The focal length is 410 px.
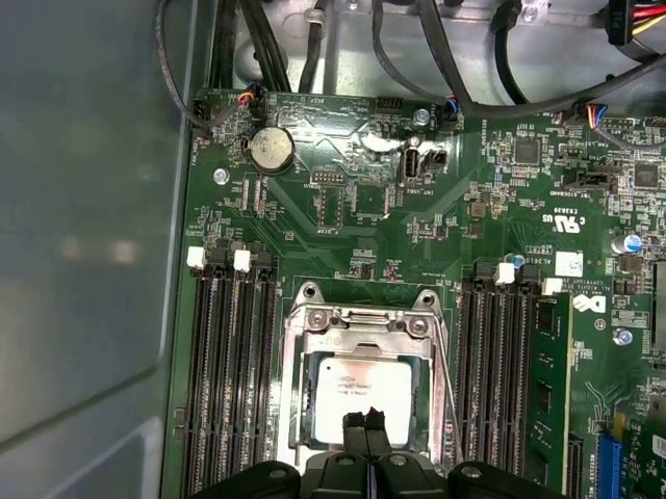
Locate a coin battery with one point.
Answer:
(273,151)

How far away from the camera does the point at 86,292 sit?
128mm

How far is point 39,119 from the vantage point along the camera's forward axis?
4.04 inches

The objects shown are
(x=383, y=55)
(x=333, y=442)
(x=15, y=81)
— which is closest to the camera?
(x=15, y=81)

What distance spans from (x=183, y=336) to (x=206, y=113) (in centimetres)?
10.5

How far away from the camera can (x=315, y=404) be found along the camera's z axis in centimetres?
18.4

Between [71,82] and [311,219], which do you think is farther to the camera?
[311,219]

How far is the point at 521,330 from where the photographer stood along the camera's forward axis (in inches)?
7.41

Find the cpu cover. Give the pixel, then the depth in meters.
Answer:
(359, 324), 0.187 meters

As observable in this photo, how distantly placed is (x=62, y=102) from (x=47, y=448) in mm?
96

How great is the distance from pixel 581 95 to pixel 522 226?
0.065 m

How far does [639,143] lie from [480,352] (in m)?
0.128

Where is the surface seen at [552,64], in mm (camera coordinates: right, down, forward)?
(115, -100, 213)

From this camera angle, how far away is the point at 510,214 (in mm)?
196

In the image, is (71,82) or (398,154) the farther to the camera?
(398,154)

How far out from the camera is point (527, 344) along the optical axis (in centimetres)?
18.8

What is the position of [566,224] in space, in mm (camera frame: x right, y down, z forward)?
(112, -15, 195)

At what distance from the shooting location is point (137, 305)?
0.163 m

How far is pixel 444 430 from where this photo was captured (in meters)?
0.189
